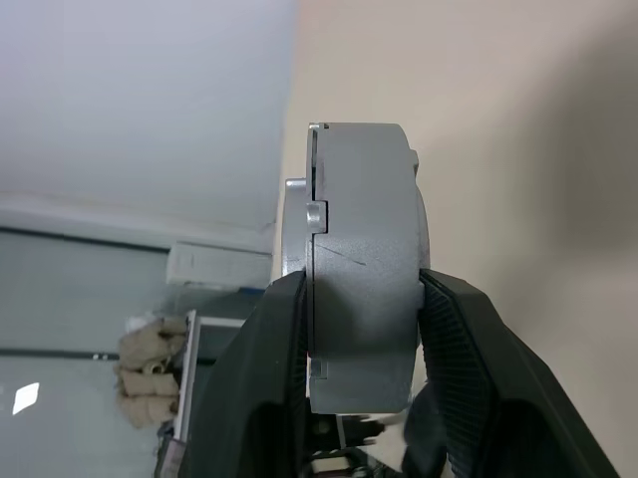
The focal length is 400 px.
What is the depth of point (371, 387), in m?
0.095
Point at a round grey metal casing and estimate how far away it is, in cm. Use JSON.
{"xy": [355, 224], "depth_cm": 9.0}
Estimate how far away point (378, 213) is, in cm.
9.1
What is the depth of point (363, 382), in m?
0.094
